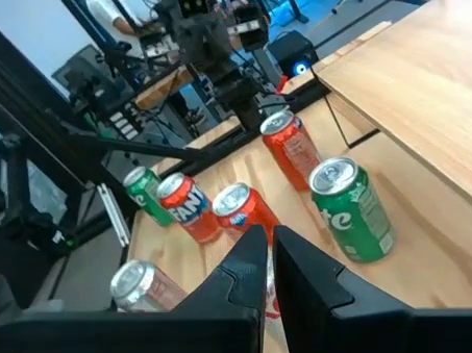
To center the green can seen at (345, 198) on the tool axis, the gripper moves 7.9 centimeters to the right and 5.9 centimeters down.
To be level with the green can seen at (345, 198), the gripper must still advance 17.7 centimeters.
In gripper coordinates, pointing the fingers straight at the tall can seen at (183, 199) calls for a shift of 9.1 centimeters to the left and 12.5 centimeters down.
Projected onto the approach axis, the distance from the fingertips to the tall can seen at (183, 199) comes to 32.7 centimeters.
